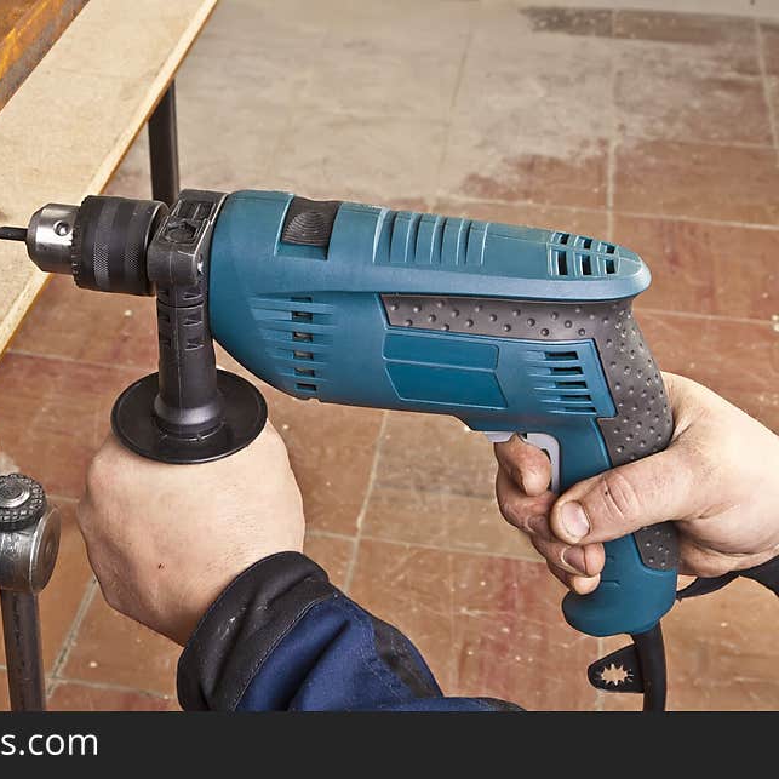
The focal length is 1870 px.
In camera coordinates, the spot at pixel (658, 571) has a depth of 0.919 m.
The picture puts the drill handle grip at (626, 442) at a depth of 0.854 m.
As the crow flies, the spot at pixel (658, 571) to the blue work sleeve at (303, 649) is 0.233 m.
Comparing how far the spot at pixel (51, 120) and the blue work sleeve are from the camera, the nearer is the blue work sleeve.
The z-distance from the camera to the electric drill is 0.803 m.
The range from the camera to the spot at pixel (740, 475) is 0.871 m.
